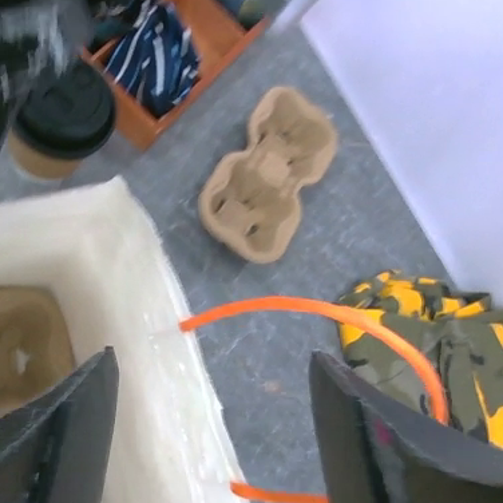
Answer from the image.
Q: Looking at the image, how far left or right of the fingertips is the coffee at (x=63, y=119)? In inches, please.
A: Left 4.5 inches
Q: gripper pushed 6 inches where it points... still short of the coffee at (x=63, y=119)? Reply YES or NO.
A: YES
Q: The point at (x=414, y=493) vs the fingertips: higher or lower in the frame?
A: Lower
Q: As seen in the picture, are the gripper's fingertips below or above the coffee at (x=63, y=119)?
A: Below
